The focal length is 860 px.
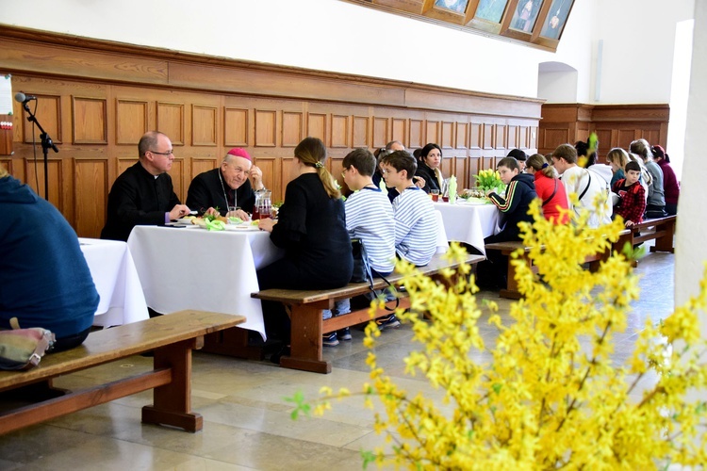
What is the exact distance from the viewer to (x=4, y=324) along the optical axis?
3.37 metres

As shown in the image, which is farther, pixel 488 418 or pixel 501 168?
pixel 501 168

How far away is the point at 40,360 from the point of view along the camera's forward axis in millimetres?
3246

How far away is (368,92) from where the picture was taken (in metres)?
10.2

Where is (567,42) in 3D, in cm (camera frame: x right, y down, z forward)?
(380, -341, 1516)

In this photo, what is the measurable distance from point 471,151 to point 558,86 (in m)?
4.09

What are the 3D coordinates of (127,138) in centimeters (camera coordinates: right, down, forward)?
(-193, -83, 732)

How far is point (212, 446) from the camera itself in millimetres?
3812

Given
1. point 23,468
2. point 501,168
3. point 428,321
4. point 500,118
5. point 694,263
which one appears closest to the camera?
point 694,263

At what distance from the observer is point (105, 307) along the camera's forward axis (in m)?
4.75

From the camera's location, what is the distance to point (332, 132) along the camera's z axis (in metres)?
9.79

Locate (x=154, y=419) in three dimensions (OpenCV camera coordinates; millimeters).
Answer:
(-960, 888, 4125)

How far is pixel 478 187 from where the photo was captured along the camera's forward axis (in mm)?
9523

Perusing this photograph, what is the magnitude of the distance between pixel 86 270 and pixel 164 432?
0.93m

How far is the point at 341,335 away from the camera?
604cm

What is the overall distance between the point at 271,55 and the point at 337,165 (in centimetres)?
172

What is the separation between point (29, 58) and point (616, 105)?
39.6ft

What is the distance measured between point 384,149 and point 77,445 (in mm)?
6354

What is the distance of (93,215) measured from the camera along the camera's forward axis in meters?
7.11

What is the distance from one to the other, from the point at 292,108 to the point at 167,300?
410 centimetres

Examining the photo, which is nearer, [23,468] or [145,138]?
[23,468]

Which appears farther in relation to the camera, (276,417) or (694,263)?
(276,417)

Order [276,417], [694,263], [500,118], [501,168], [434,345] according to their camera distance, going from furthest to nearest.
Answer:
[500,118], [501,168], [276,417], [694,263], [434,345]
